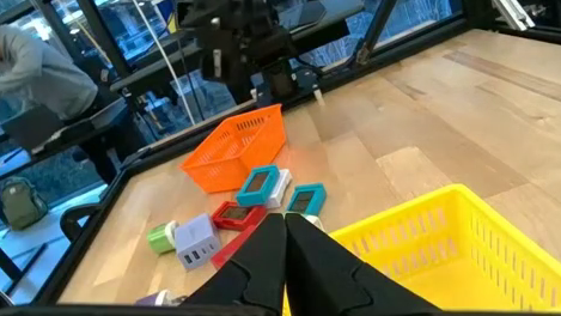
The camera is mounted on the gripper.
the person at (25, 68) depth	1972 mm
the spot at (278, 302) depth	60 mm
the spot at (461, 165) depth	391 mm
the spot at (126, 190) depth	723 mm
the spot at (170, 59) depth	1129 mm
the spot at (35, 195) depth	3422 mm
